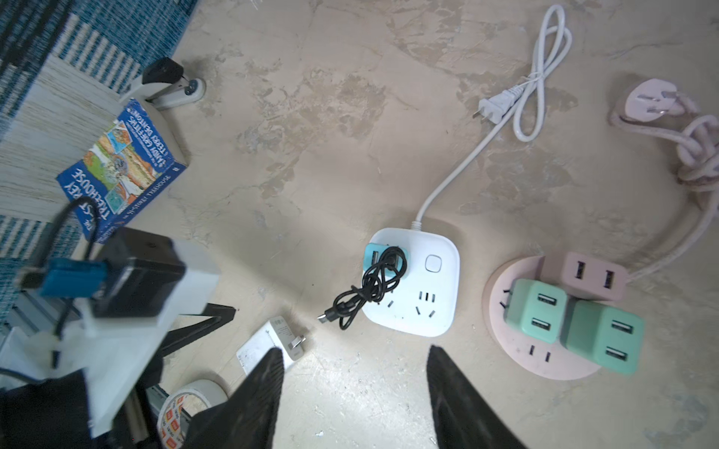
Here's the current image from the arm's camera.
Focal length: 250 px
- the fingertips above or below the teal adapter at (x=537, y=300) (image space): below
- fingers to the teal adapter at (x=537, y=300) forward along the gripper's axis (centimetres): 9
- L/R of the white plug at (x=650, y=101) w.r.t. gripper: right
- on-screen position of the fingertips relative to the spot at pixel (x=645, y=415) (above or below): above
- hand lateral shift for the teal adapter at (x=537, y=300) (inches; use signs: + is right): 6
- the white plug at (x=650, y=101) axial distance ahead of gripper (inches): 8
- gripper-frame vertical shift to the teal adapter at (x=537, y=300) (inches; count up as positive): -2
